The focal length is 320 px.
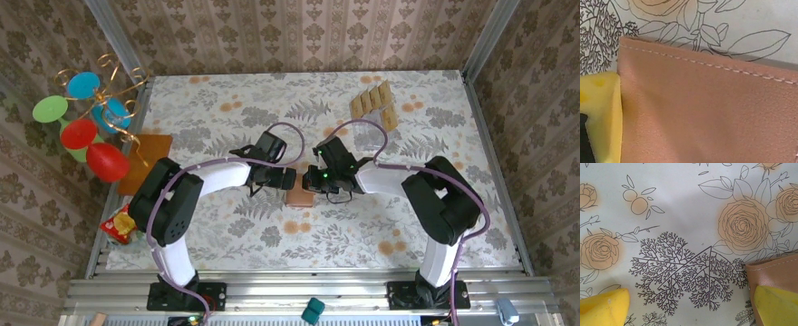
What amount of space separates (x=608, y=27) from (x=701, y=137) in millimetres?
65

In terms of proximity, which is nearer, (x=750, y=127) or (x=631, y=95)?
(x=750, y=127)

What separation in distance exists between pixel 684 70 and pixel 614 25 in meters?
0.05

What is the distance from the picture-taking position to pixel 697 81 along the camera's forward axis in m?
0.10

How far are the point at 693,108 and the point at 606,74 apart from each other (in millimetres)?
36

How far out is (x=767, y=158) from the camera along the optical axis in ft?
0.30

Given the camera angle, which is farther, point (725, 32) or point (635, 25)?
point (635, 25)

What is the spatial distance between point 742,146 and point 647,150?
0.125 ft

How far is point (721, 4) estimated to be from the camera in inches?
4.03

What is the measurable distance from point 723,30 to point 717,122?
0.03 metres

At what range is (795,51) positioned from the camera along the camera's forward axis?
0.297ft

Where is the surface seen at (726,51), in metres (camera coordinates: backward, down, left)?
(-0.103, -0.010, -0.012)

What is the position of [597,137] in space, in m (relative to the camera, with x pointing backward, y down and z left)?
(-0.087, 0.016, 0.026)

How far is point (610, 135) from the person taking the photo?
0.10m

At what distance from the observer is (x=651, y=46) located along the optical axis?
0.11 metres

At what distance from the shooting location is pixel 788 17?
0.09 m

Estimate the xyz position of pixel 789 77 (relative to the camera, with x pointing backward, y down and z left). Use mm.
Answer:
(-86, -1, -27)

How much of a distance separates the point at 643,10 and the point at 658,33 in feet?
0.04

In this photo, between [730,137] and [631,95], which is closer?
[730,137]

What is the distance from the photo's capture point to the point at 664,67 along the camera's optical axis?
107mm

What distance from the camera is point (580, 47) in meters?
0.15
